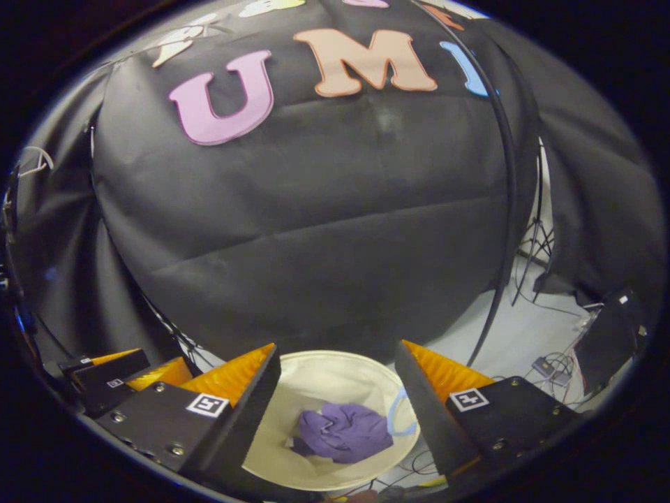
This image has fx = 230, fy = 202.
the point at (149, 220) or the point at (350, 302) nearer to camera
point at (149, 220)

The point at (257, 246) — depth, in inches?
22.5

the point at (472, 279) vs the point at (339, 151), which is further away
point at (472, 279)

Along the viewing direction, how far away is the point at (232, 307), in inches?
24.7

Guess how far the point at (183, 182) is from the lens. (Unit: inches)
17.5

